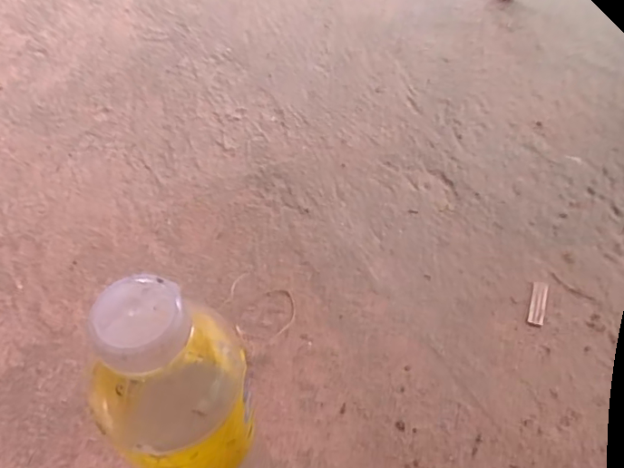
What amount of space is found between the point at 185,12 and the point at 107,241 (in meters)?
0.383

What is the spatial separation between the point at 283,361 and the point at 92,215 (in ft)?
0.737

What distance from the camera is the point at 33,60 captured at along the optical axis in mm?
623

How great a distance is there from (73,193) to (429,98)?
0.385 m

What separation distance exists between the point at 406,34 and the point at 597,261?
1.289ft

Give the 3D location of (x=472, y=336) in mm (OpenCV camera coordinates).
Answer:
(119, 77, 401)

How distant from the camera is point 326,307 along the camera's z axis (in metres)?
0.417

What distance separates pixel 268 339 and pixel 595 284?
265mm

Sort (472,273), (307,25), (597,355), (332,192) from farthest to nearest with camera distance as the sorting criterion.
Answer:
(307,25) → (332,192) → (472,273) → (597,355)

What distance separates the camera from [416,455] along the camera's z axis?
34.4cm

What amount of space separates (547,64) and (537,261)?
336 millimetres

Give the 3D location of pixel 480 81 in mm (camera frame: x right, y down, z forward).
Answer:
(197, -179, 628)

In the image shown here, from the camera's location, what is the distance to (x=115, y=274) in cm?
44.0

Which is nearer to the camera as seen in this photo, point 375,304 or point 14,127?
point 375,304

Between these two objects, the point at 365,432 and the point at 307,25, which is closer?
the point at 365,432

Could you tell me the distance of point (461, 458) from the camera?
343 mm

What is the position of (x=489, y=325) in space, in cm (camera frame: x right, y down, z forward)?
(13.5, 6.9, 40.8)

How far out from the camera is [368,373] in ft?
1.253

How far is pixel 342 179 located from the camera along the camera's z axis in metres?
0.503

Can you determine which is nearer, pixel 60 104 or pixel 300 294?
pixel 300 294

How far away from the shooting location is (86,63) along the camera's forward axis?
62.6cm

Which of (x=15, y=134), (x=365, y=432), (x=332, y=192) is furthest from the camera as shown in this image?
(x=15, y=134)

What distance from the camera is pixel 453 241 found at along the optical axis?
0.460 metres
